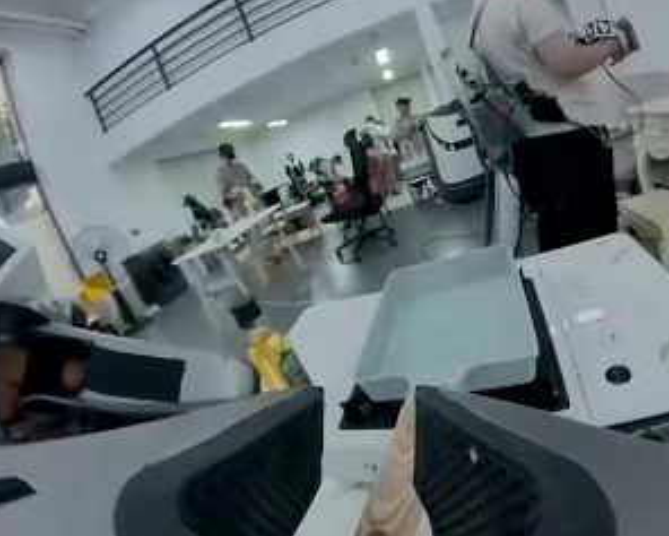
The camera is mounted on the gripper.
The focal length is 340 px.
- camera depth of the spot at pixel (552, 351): 1.0 feet
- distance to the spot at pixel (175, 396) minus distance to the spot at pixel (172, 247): -16.7 feet
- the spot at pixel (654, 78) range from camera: 4.4 feet
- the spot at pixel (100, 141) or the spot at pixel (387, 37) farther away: The spot at pixel (100, 141)
